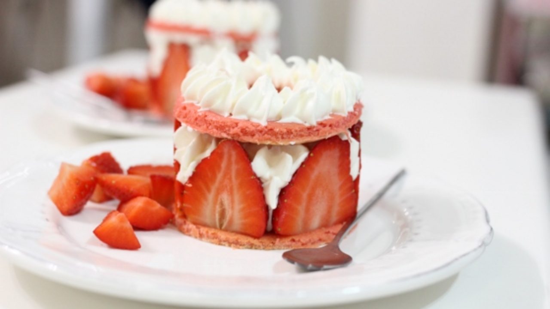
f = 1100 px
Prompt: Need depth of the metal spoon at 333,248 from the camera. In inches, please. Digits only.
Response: 18.3

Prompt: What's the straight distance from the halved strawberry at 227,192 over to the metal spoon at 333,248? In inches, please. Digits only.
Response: 2.2

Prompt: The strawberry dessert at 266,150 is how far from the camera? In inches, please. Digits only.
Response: 19.1

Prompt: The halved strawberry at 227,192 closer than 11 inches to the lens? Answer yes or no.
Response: No.

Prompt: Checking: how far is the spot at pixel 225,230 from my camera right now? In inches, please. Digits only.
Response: 19.3

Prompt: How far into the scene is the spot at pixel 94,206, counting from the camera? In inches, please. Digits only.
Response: 20.4

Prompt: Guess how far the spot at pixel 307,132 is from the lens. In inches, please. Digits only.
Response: 18.8

